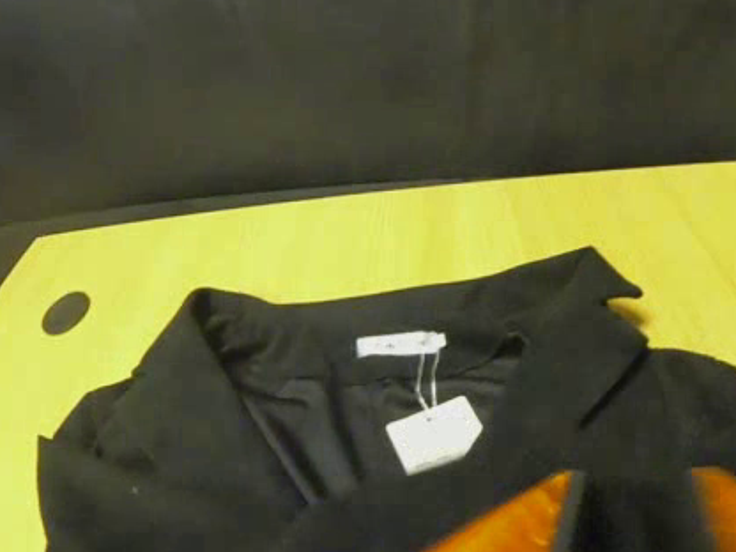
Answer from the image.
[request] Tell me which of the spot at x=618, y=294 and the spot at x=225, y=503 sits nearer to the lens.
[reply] It's the spot at x=225, y=503.
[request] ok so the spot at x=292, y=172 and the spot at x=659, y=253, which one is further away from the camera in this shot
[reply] My answer is the spot at x=292, y=172.
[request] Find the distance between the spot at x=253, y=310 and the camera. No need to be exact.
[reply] Somewhere near 0.36 metres.
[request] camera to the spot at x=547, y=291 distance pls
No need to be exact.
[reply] It's roughly 0.32 metres from the lens.
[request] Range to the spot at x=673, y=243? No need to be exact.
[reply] Roughly 0.34 metres.
